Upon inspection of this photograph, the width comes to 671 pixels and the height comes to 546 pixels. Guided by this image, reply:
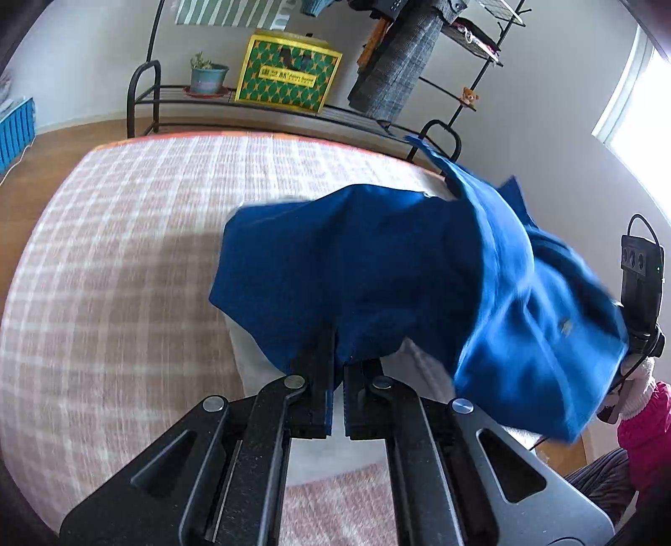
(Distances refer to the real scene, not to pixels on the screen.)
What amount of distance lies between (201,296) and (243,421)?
18.9cm

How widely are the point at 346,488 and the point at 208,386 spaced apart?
0.472 feet

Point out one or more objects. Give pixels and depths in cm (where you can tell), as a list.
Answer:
- blue garment (378, 269)
- checked bed cover (125, 252): 21.3 cm

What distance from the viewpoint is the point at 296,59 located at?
68.4cm

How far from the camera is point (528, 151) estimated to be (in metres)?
1.075

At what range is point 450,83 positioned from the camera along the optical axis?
1.246m

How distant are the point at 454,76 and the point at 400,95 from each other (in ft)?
2.731

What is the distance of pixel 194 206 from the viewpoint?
0.941ft

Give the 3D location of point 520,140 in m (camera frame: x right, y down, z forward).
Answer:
(1.080, -0.740, 1.107)

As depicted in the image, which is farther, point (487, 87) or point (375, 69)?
point (487, 87)

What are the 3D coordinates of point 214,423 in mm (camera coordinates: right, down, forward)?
(-33, 43, 55)

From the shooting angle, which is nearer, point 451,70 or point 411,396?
point 411,396

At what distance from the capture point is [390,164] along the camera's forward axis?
0.569 meters

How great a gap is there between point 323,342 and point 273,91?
961 millimetres

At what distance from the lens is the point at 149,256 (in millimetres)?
223

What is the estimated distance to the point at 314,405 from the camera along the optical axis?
69 millimetres

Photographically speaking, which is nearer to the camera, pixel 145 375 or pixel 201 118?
pixel 145 375

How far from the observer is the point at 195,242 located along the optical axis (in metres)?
0.257
